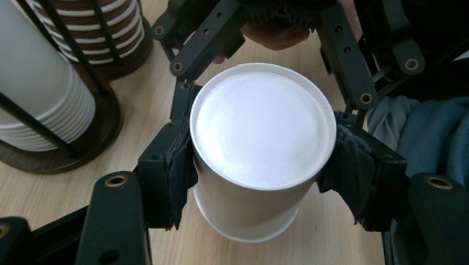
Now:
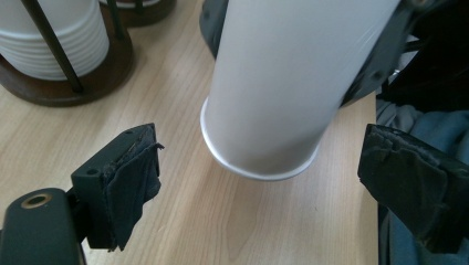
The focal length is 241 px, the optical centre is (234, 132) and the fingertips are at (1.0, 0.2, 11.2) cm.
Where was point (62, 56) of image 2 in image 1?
[49, 133]
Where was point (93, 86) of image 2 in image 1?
[86, 148]
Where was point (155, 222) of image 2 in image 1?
out of view
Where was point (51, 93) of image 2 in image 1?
[50, 163]
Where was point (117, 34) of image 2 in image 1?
[101, 92]
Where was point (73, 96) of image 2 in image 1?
[71, 162]
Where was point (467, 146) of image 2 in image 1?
[460, 136]
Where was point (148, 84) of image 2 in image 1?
[138, 131]
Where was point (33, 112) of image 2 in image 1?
[37, 182]
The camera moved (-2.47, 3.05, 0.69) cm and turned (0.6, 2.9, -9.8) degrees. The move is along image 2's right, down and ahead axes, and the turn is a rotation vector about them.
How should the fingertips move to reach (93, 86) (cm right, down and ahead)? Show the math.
In image 1: (86, 148)
Lens distortion: small
Without the rotation = (86, 148) rotated by (-0.6, -2.9, 9.8) degrees = (68, 124)
Disparity in y = 124 - 86 = 38 px
Pixels from centre = 124 - 132 = -8 px
Depth = (focal length * move down - pixels from centre * move ahead) / disparity = (241 * 3.05 - (-8) * 0.69) / 38 = (735.05 - (-5.52)) / 38 = 740.57 / 38 = 19.5 cm
Right of the camera = (x - centre x) * depth / focal length = (93 - 234) * 19.5 / 241 = -11.4 cm
Down from the camera = (y - centre y) * depth / focal length = (86 - 132) * 19.5 / 241 = -3.7 cm
Offset = (right, down, depth) - fingertips = (-11.4, -3.7, 19.5) - (1.0, 0.2, 11.2) = (-12.4, -3.9, 8.3) cm
Between the fingers? no
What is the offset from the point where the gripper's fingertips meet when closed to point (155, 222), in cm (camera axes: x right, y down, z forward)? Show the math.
In image 1: out of view, so can't triangulate
Estimated depth ~ 17.5 cm
Right of the camera = (x - centre x) * depth / focal length = (155 - 234) * 17.5 / 241 = -5.7 cm
Down from the camera = (y - centre y) * depth / focal length = (222 - 132) * 17.5 / 241 = 6.5 cm
Offset = (right, down, depth) - fingertips = (-5.7, 6.5, 17.5) - (1.0, 0.2, 11.2) = (-6.7, 6.3, 6.3) cm
Between the fingers? no
